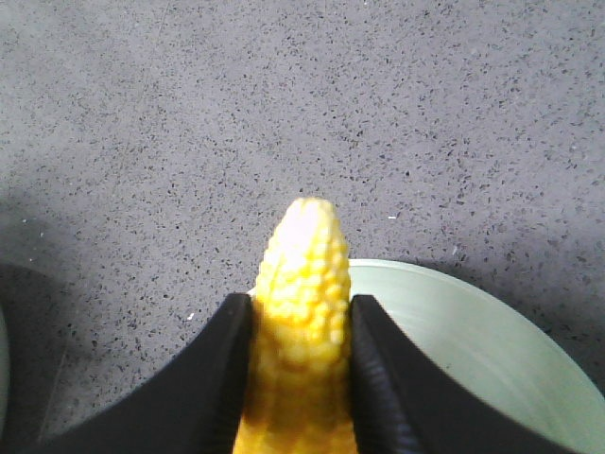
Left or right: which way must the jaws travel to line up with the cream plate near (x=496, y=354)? right
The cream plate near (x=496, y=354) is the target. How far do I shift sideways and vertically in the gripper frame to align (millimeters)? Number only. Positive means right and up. [76, -46]
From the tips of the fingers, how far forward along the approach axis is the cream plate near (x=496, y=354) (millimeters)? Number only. 50
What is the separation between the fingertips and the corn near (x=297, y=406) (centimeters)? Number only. 2.0
